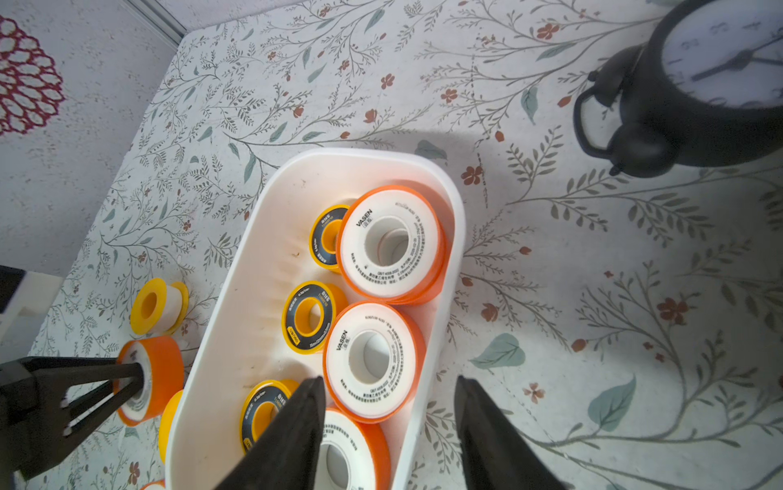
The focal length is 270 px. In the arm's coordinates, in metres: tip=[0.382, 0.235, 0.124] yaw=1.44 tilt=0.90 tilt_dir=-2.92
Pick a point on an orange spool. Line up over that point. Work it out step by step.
Orange spool: at (156, 353)
Spot straight below the gripper: (428, 382)
Offset right in the image ≈ -0.270 m
Offset up in the image ≈ 0.009 m
Image right, in the arm's axes = (cos(yaw), sin(yaw)) = (cos(1.44), sin(1.44)) = (0.130, 0.991)
Image up, in the arm's axes = (-sin(yaw), cos(yaw)) = (-0.991, 0.130)
Move = offset right · image right + offset up · image up = -0.270 · (0.130, 0.991) + 0.009 · (-0.991, 0.130) = (-0.044, -0.266) m
Target = tip + move = (0.382, 0.235) + (-0.044, -0.266) = (0.338, -0.031) m
Distance to move = √((-0.044)² + (-0.266)²) = 0.270 m
Lined up already (within 0.02 m)? 0.270 ≥ 0.02, so no
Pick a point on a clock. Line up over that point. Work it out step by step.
Clock: at (697, 84)
Spot straight below the gripper: (428, 382)
Offset right in the image ≈ 0.153 m
Offset up in the image ≈ 0.144 m
Image right, in the arm's axes = (cos(yaw), sin(yaw)) = (cos(1.44), sin(1.44)) = (0.130, 0.991)
Image up, in the arm's axes = (-sin(yaw), cos(yaw)) = (-0.991, 0.130)
Move = offset right · image right + offset up · image up = 0.153 · (0.130, 0.991) + 0.144 · (-0.991, 0.130) = (-0.123, 0.170) m
Target = tip + move = (0.382, 0.235) + (-0.123, 0.170) = (0.259, 0.405) m
Distance to move = √((-0.123)² + 0.170²) = 0.210 m
Lined up already (within 0.02 m)? 0.210 ≥ 0.02, so no
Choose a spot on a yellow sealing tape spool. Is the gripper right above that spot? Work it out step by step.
Yellow sealing tape spool: at (156, 315)
Spot straight below the gripper: (428, 382)
Offset right in the image ≈ -0.308 m
Offset up in the image ≈ 0.043 m
Image right, in the arm's axes = (cos(yaw), sin(yaw)) = (cos(1.44), sin(1.44)) = (0.130, 0.991)
Image up, in the arm's axes = (-sin(yaw), cos(yaw)) = (-0.991, 0.130)
Move = offset right · image right + offset up · image up = -0.308 · (0.130, 0.991) + 0.043 · (-0.991, 0.130) = (-0.083, -0.300) m
Target = tip + move = (0.382, 0.235) + (-0.083, -0.300) = (0.299, -0.065) m
Distance to move = √((-0.083)² + (-0.300)²) = 0.311 m
Lined up (within 0.02 m)? 0.311 ≥ 0.02, so no
